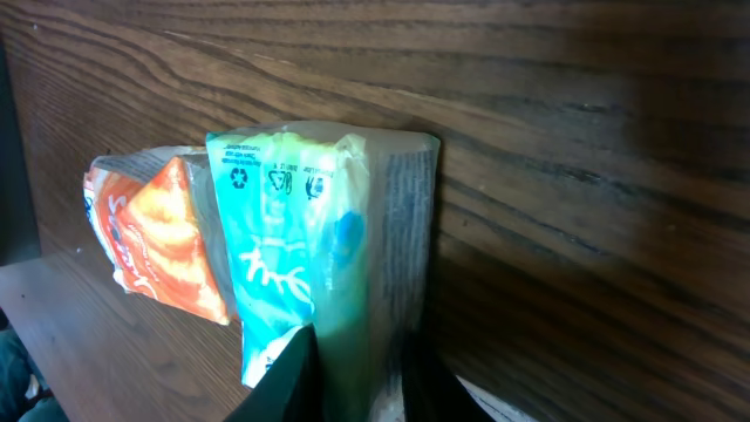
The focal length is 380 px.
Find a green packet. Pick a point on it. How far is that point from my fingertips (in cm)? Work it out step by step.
Where the fingertips would meet: pixel (370, 349), depth ≈ 9.5 cm
Green packet: pixel (324, 183), depth ≈ 7.0 cm
Forward = object depth - fingertip depth = 7.0 - 9.5 = -2.5 cm
Right of the fingertips ≈ -0.9 cm
Down from the fingertips ≈ -4.0 cm
Total distance = √(forward² + right² + down²) = √((-2.5)² + (-0.9)² + (-4.0)²) = 4.8 cm
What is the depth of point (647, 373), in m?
0.070
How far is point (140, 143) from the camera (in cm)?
17.2
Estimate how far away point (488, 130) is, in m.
0.078
